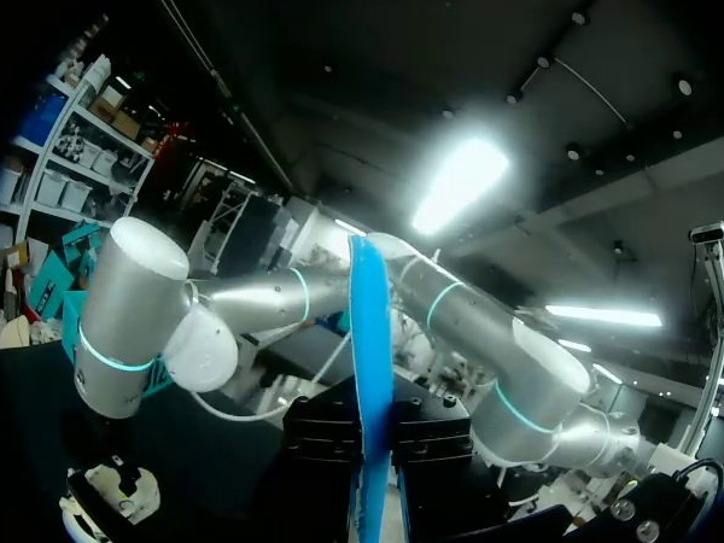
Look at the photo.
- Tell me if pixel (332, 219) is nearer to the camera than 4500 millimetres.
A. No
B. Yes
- A
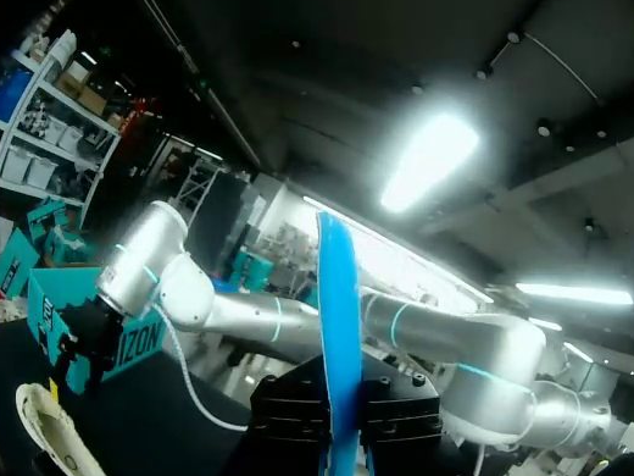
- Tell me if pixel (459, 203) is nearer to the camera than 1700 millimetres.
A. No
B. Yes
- A
